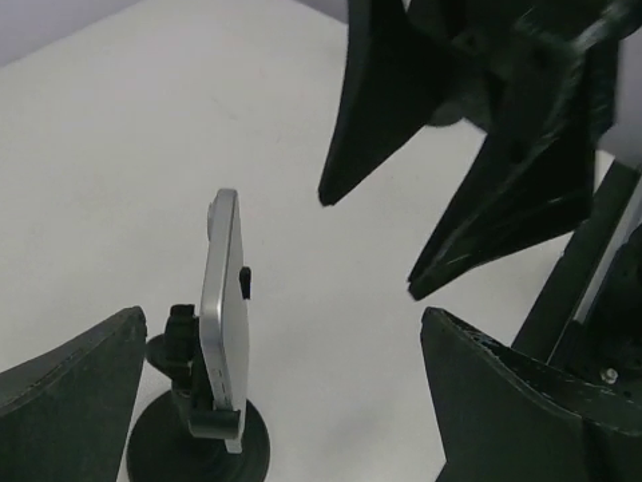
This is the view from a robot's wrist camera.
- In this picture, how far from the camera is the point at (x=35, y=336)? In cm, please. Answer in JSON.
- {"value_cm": 44.5}
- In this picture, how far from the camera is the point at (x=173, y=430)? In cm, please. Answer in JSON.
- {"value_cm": 39.9}
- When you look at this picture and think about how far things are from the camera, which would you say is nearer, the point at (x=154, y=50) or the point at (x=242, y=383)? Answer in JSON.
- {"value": "point at (x=242, y=383)"}
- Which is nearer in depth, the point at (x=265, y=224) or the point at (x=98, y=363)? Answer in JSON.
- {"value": "point at (x=98, y=363)"}
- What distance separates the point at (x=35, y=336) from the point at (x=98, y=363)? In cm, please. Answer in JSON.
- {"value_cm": 39.9}
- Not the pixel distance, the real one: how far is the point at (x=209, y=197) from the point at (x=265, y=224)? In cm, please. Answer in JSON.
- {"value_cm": 7.1}
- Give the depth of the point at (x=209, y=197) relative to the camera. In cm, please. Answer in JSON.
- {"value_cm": 57.5}
